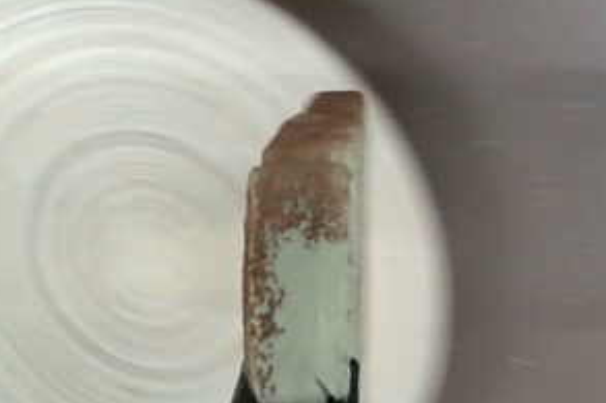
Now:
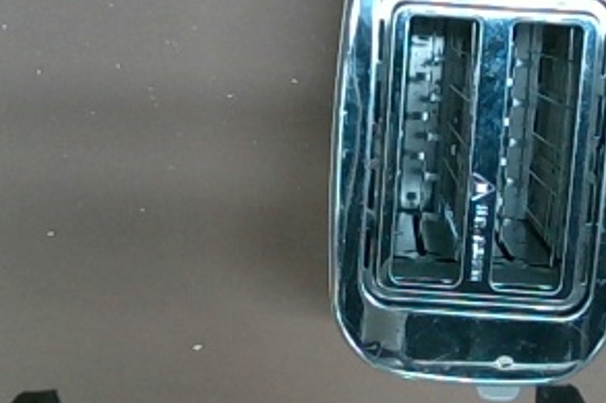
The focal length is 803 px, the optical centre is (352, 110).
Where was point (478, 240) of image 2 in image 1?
out of view
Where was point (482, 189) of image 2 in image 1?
out of view
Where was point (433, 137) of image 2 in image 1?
out of view
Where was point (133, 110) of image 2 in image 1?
[514, 214]
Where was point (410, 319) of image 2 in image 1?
out of view
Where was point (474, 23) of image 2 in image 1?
out of view
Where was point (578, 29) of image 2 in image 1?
out of view
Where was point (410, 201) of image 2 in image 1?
out of view
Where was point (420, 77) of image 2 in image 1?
out of view
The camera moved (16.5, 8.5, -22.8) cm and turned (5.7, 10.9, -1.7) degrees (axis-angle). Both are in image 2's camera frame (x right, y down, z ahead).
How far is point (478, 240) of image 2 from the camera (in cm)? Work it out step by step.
Same point in image 1: out of view, so can't triangulate
Depth ≈ 41.8 cm
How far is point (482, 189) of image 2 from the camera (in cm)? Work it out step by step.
Same point in image 1: out of view, so can't triangulate
Depth ≈ 41.2 cm
